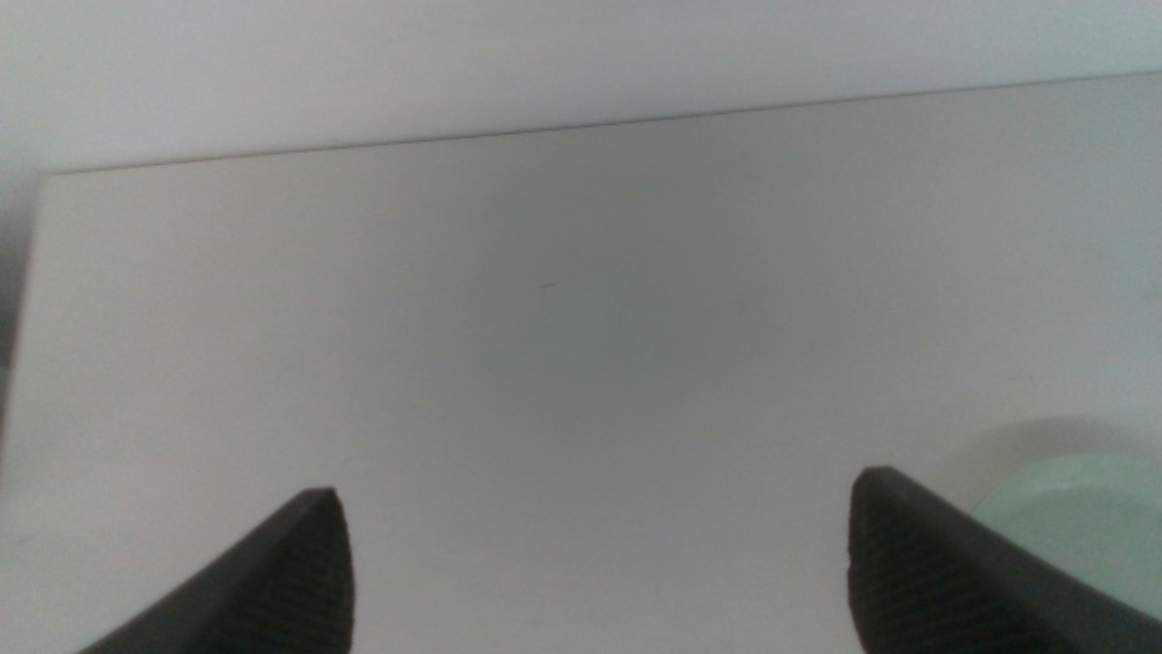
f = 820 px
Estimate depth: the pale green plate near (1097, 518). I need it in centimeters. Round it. 44 cm
